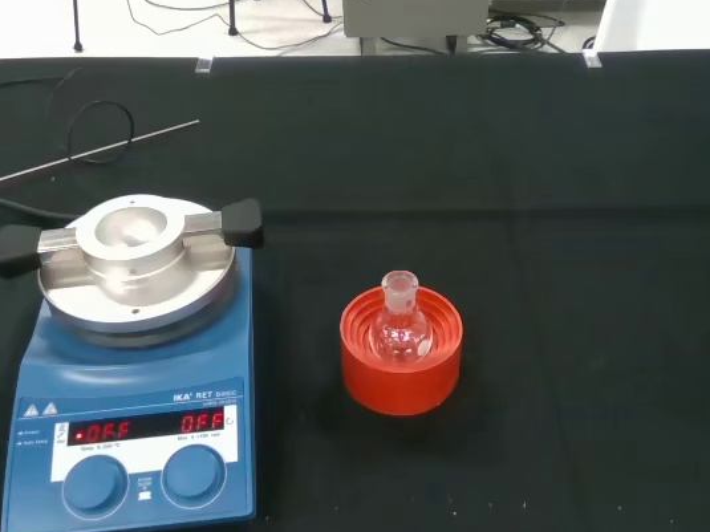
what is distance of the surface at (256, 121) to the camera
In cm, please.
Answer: Roughly 93.2 cm.
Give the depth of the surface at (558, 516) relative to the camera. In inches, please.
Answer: Roughly 21.7 in.
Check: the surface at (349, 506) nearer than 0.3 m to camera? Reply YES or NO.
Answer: NO.
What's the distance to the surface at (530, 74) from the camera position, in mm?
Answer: Roughly 1010 mm.
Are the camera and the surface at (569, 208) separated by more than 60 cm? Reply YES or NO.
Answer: YES.
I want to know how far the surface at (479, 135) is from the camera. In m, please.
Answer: Roughly 0.907 m.
